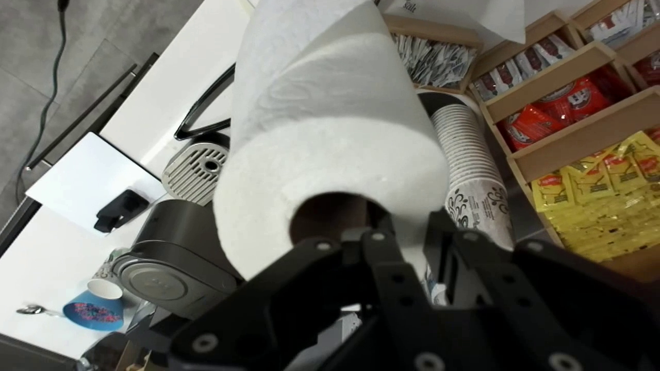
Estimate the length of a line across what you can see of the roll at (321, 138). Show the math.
Real size ≈ 7.8 cm
Opposite edges: (231, 138), (437, 140)
Size in the image = √((437 − 231)² + (140 − 138)²) = 206 px
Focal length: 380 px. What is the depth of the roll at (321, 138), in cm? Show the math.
Distance = focal length × real size ÷ size in the image = 380 × 7.8 ÷ 206 = 14.4 cm
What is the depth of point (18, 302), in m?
1.22
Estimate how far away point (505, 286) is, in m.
0.10
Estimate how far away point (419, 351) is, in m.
0.07
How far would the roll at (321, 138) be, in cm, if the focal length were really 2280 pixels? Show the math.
Distance = focal length × real size ÷ size in the image = 2280 × 7.8 ÷ 206 = 86.3 cm
